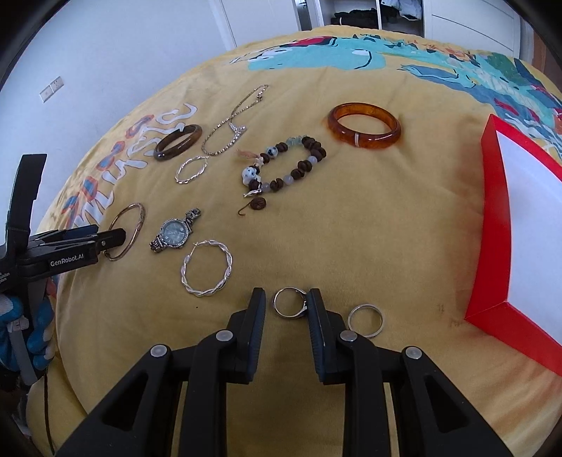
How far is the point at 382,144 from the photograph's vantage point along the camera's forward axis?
16.6cm

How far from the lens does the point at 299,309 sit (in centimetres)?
11.3

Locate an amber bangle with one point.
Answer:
(364, 126)

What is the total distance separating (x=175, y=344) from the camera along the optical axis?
111mm

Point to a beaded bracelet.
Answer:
(285,169)

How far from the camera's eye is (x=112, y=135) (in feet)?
1.395

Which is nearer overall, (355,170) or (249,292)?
(249,292)

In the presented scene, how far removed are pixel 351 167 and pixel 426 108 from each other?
0.514 ft

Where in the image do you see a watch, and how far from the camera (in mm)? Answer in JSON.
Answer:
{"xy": [174, 232], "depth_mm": 158}

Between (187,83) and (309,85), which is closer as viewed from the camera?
(309,85)

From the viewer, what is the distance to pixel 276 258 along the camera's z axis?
131mm

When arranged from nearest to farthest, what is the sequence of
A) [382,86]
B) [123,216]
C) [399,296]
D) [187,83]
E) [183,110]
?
[399,296] < [123,216] < [382,86] < [183,110] < [187,83]

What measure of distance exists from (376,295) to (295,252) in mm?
54

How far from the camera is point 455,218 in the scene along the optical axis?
0.117m

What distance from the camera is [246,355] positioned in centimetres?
6.5

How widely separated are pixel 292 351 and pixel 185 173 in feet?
0.626

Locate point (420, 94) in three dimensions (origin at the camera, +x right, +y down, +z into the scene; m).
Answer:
(0.183, -0.197, 0.202)

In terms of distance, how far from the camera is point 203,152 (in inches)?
8.46

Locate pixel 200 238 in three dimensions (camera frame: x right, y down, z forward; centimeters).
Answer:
(-6.3, -0.1, 15.1)

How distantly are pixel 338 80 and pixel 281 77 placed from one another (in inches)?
4.01

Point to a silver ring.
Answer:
[290,303]
